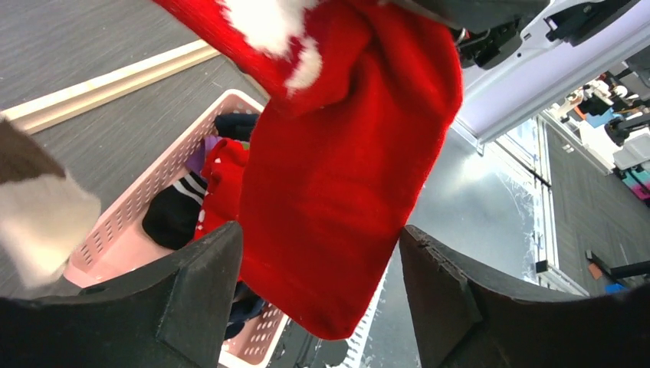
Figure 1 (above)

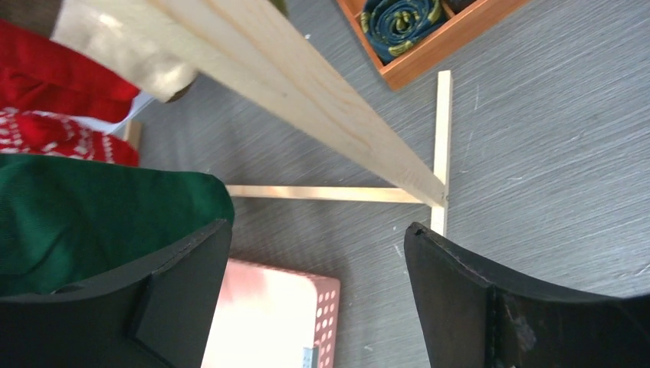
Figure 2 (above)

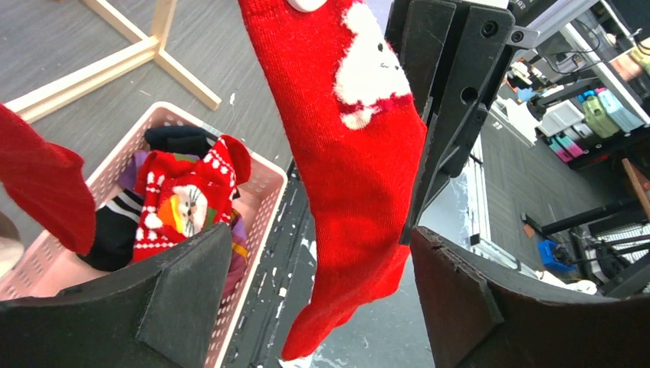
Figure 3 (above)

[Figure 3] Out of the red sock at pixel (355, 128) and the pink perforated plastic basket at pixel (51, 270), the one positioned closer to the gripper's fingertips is the red sock.
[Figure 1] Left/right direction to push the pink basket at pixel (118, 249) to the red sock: right.
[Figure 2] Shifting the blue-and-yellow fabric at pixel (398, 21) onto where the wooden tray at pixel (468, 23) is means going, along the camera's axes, 6.4 cm right, 1.6 cm down and 2.8 cm back.
